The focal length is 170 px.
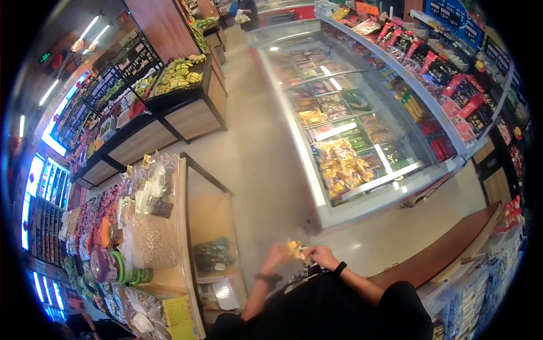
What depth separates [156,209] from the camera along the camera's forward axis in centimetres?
80.4

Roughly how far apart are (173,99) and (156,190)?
1241mm

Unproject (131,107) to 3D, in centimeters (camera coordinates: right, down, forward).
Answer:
(-181.8, -82.0, 159.4)

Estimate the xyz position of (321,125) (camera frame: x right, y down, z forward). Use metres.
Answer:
(0.331, -0.294, 1.093)

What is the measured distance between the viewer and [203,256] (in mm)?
1296

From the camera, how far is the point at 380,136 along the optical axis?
952 millimetres

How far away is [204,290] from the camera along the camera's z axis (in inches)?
42.28

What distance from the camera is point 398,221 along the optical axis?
4.720ft

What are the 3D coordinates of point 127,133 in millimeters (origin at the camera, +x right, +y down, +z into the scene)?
(-1961, -496, 1727)

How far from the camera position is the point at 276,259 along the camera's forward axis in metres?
0.541

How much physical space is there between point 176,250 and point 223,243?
2.421 ft

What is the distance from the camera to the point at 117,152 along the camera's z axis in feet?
6.182

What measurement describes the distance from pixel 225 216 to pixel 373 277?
4.858ft

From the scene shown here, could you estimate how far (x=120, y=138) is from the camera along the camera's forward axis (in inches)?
67.82

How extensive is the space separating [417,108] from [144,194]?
163.9 cm

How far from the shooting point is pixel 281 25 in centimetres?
180.7

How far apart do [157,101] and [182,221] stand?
143.2 cm
